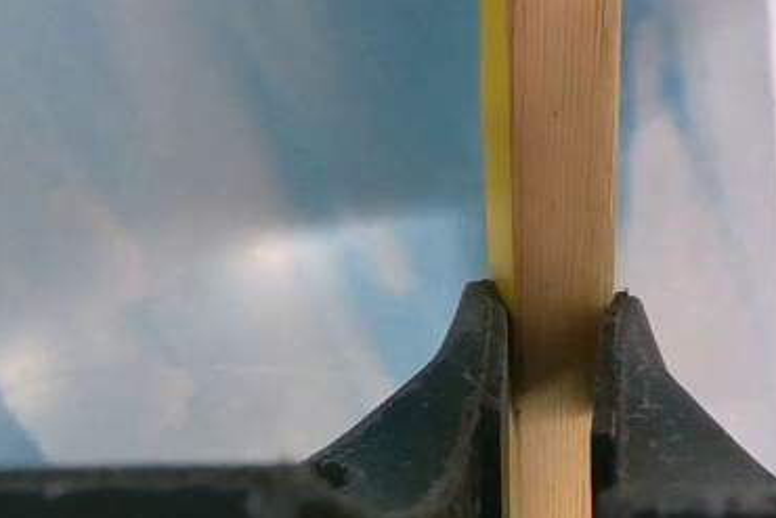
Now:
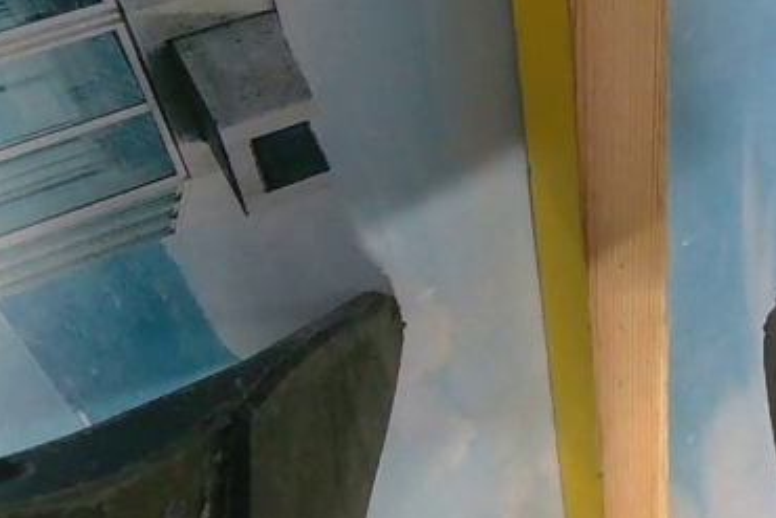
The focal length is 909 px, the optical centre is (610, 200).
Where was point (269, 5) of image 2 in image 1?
out of view
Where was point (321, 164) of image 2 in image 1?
out of view
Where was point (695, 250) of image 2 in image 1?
[438, 206]
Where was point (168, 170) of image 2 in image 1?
out of view
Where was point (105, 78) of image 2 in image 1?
out of view
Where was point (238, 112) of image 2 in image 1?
out of view
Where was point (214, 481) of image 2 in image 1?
on the gripper
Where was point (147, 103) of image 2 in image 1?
out of view
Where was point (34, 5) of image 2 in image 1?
out of view
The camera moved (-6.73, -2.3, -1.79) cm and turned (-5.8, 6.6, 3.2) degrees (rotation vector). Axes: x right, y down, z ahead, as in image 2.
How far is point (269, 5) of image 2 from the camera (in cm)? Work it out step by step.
Match in image 1: out of view, so can't triangulate
Depth ≈ 11.8 cm
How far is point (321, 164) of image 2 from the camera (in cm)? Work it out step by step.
Match in image 1: out of view, so can't triangulate
Depth ≈ 13.3 cm
